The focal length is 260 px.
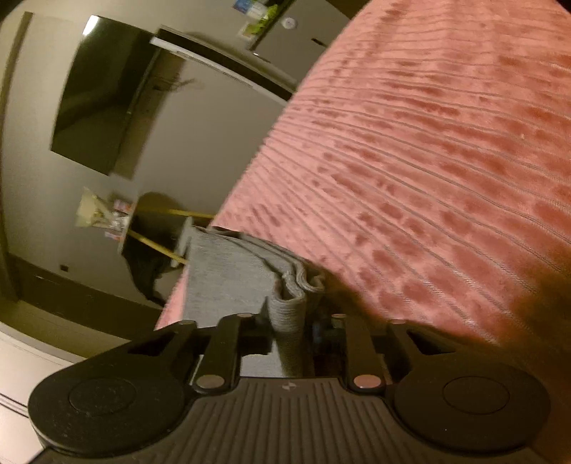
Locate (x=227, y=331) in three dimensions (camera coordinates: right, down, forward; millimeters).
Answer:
(-20, 29, 83)

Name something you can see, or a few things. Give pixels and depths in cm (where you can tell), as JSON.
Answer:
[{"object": "layered grey fabric", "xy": [228, 271]}, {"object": "bedspread", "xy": [428, 161]}, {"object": "dark wall screen", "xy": [96, 96], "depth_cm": 114.7}, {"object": "pants", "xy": [289, 311]}]

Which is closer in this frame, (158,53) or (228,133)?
(158,53)

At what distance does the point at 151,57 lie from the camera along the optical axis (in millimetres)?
1117

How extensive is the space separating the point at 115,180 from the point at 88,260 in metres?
0.96

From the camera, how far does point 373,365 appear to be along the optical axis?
0.208 ft

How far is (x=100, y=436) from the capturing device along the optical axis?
0.03 meters

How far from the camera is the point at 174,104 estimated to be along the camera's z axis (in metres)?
1.44

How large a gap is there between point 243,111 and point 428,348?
1.79 meters

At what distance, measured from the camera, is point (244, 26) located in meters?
1.12

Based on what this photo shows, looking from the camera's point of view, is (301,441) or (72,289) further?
(72,289)

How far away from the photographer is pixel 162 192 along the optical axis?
71.41 inches

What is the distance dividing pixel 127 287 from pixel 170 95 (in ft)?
6.31

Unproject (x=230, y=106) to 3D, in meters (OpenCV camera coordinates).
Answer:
(-0.377, -0.892, 1.543)

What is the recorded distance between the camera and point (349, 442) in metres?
0.04

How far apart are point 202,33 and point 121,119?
0.73 meters

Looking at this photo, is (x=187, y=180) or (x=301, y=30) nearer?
(x=301, y=30)

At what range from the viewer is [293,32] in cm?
92.0
